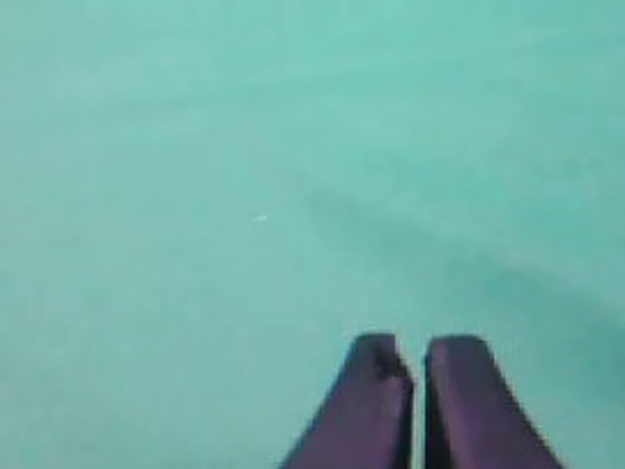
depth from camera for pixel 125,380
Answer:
29.8 cm.
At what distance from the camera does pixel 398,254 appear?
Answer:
31.1 cm.
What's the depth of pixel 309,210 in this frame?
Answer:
32.9 cm.
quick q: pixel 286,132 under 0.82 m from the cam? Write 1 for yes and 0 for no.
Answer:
1
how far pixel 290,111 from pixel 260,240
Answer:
5.6 cm.
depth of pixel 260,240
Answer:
32.3 cm.
